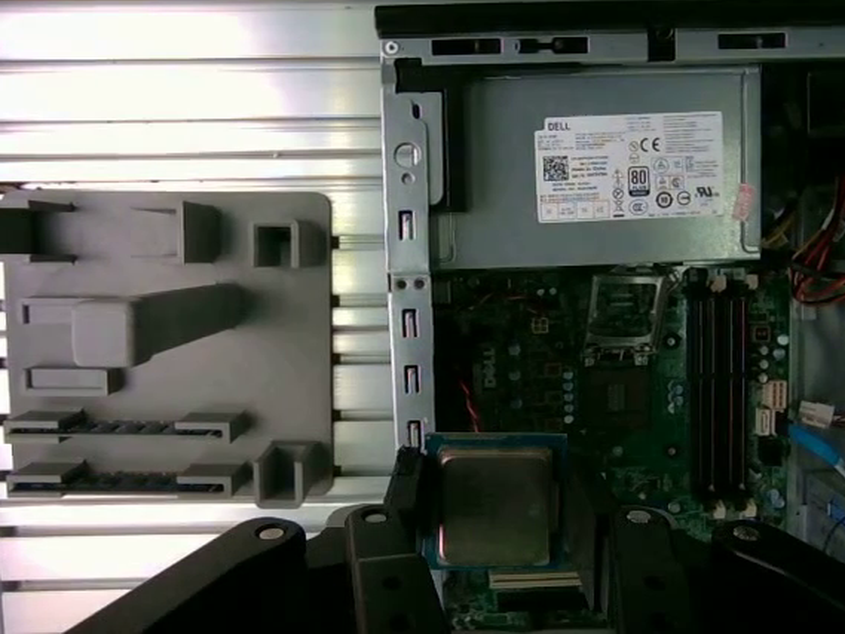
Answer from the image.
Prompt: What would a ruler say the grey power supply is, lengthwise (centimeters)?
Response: 12.1 cm

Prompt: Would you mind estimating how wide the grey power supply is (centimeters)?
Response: 7.9 cm

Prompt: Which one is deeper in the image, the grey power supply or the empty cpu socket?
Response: the empty cpu socket

